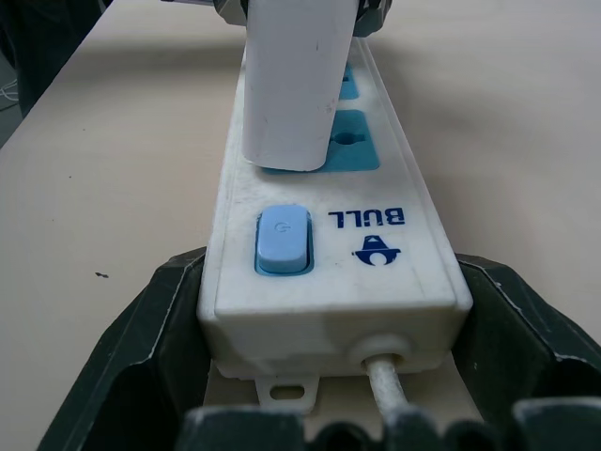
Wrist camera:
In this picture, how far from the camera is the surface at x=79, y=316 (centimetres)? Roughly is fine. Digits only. 10
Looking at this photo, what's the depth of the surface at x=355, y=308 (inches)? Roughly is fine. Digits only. 3
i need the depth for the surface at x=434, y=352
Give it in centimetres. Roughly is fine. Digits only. 8
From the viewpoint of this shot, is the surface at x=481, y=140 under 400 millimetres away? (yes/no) yes
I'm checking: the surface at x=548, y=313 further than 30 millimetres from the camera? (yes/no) yes
